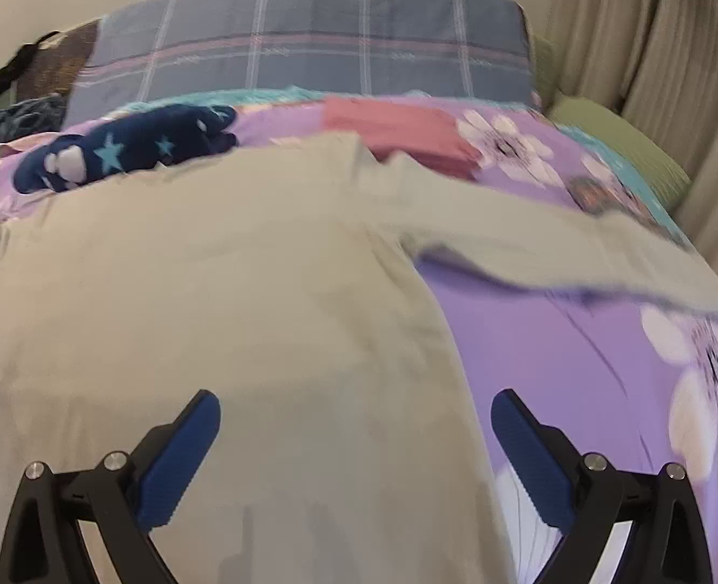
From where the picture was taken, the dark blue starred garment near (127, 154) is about 345 mm away.
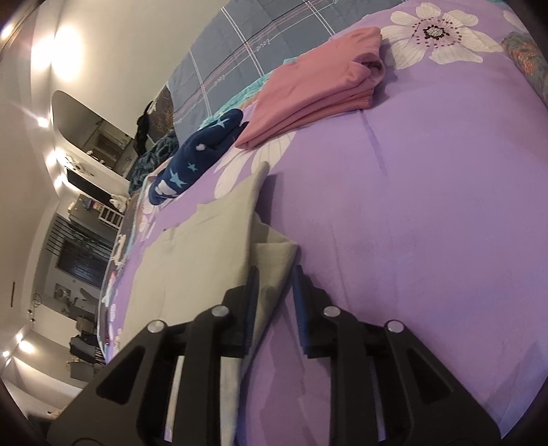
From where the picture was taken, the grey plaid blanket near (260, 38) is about 610 mm away.
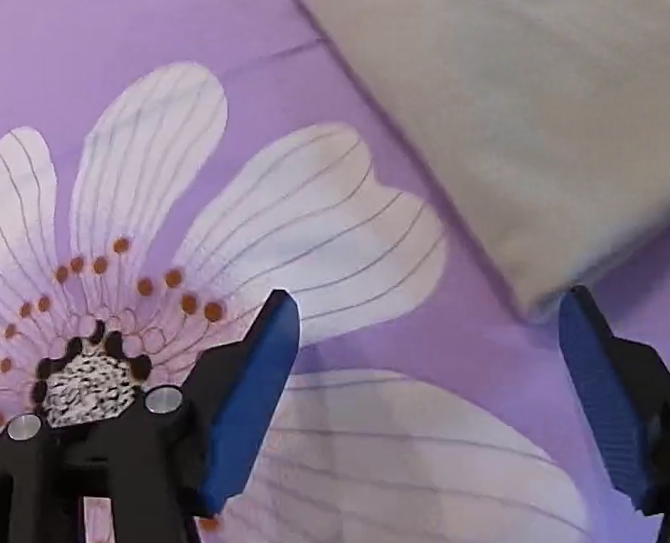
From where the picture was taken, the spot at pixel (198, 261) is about 155 mm away.
